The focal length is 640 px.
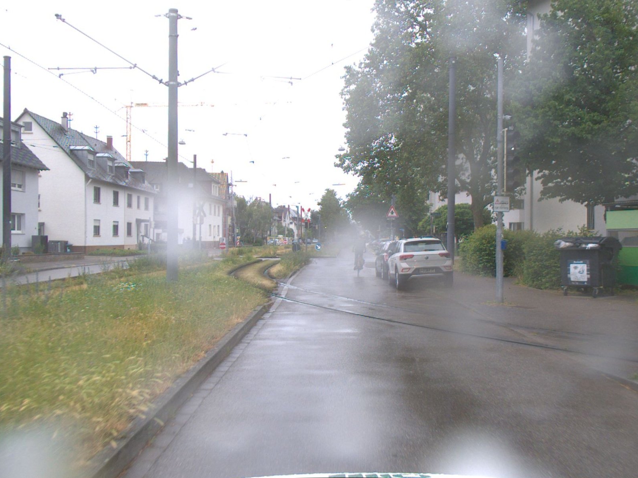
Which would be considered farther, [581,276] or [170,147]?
[170,147]

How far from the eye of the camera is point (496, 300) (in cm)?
1484

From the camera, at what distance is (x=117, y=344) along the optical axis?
254 inches

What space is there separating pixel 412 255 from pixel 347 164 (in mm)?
26471

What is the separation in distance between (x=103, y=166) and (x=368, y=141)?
2979 centimetres

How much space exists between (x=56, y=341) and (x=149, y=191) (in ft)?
220

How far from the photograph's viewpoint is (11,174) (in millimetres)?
43064

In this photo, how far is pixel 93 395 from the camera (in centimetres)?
487

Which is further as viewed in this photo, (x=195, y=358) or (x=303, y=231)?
(x=303, y=231)

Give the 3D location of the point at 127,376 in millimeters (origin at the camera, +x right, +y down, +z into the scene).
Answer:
(-1581, 1086, 5400)

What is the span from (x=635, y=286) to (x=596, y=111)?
5.67m

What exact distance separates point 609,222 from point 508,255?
25.4 ft

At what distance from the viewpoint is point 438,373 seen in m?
7.34

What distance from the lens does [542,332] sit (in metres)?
10.4

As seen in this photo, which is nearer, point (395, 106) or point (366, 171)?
point (395, 106)

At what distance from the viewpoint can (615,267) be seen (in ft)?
51.3

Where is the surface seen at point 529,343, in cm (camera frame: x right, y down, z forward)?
(310, 147, 936)

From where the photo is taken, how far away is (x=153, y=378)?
578cm

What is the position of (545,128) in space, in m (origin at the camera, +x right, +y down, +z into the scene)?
(6.51, -3.03, 18.24)

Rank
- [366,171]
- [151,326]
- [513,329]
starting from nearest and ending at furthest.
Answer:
1. [151,326]
2. [513,329]
3. [366,171]

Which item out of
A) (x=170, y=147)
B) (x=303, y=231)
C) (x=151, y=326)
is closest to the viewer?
(x=151, y=326)

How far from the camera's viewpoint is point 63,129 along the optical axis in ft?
200

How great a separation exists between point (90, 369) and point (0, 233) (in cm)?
3981
